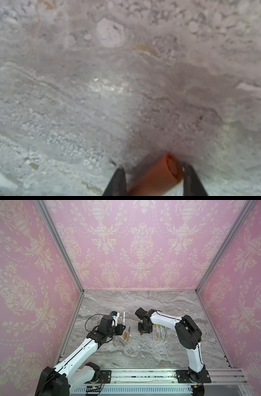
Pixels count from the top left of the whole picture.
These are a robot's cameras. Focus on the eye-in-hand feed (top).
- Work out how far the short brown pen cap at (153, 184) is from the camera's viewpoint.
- 9.8 cm
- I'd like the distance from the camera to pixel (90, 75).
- 8.5 cm
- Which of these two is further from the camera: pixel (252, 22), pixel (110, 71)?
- pixel (110, 71)
